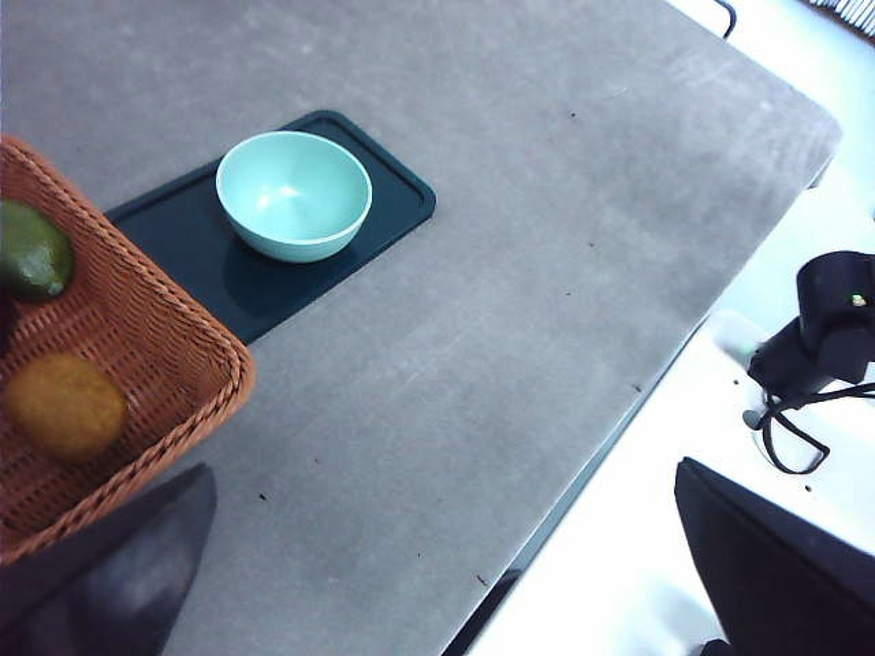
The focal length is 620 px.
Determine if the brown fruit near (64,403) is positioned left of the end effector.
Yep.
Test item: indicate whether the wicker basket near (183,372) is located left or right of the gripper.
Looks like left.
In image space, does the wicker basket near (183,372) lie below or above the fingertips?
The wicker basket near (183,372) appears above the fingertips in the image.
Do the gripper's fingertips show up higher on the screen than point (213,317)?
Nope.
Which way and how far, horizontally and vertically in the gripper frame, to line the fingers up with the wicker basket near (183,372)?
It's 18.4cm left and 10.9cm down in the gripper's frame.
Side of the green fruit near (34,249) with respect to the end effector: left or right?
It's left for the green fruit near (34,249).
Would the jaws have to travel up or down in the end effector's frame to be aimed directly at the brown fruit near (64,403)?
In gripper coordinates, the vertical direction toward the brown fruit near (64,403) is down.
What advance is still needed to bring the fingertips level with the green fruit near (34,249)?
About 29.9cm, forward only.
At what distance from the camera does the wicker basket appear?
It's roughly 43.1cm from the lens.
